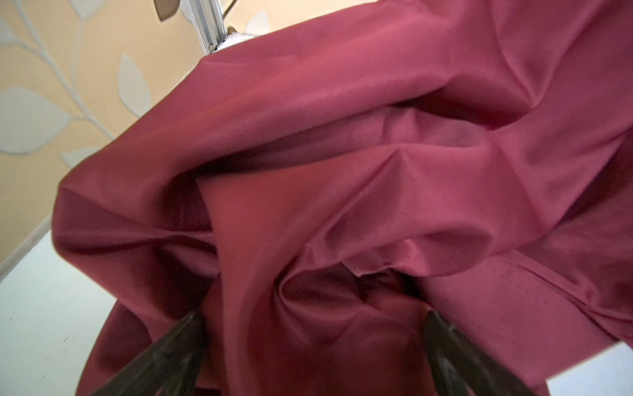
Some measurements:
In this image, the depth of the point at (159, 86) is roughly 32 cm.
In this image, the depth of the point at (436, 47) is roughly 8 cm.
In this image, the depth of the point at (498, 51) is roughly 9 cm.
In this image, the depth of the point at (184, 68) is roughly 36 cm.
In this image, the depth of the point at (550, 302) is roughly 10 cm.
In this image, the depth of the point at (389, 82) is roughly 8 cm.
